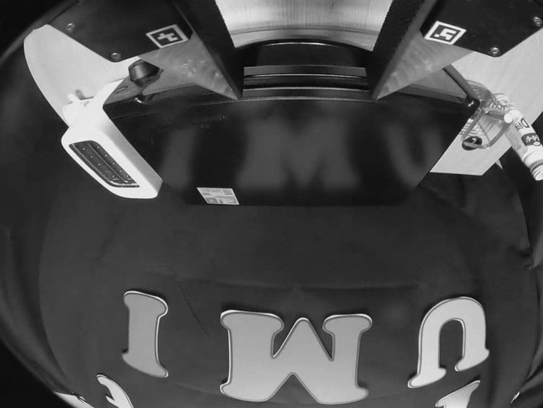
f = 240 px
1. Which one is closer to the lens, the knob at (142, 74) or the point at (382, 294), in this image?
The knob at (142, 74).
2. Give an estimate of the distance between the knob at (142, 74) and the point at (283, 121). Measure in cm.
About 14.3 cm.
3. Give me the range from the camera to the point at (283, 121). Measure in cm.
About 17.1 cm.
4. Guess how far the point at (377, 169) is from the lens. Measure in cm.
About 21.8 cm.
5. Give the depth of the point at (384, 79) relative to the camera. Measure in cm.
About 10.5 cm.
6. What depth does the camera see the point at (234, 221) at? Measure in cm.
About 61.0 cm.
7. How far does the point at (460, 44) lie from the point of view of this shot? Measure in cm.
About 5.1 cm.
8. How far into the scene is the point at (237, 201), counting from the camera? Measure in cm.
About 30.8 cm.
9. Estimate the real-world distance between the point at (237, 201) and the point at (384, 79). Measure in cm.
About 24.0 cm.
